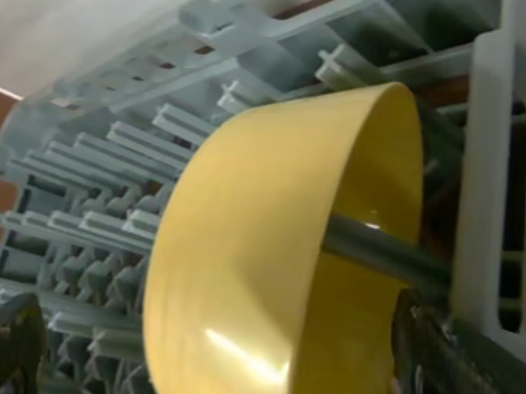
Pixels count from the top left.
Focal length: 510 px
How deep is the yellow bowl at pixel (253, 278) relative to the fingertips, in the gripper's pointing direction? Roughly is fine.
0.02 m

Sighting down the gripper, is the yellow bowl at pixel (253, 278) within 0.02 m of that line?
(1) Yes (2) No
1

